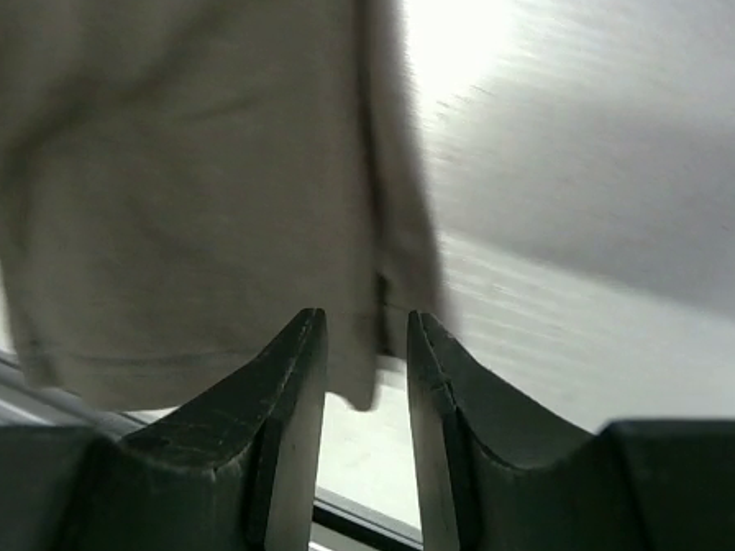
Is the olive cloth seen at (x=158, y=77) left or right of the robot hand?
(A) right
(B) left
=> B
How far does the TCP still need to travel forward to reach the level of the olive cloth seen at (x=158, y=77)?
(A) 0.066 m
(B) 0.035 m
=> A
